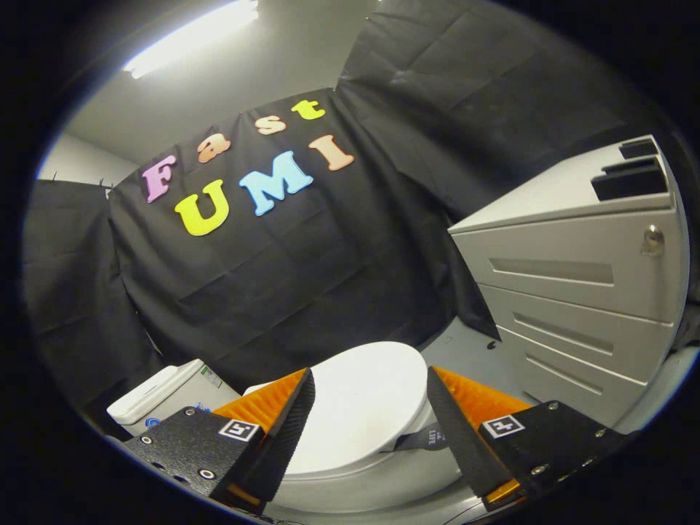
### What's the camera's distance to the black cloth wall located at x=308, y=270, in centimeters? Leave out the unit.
113.1

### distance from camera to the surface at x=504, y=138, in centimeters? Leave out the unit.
61.8

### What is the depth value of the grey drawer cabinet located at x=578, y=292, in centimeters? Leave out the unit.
16.4

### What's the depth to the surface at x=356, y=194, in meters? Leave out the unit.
1.218

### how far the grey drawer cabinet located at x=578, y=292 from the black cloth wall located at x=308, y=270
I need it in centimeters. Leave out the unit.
106.1

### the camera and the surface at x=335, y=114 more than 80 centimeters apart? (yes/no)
yes

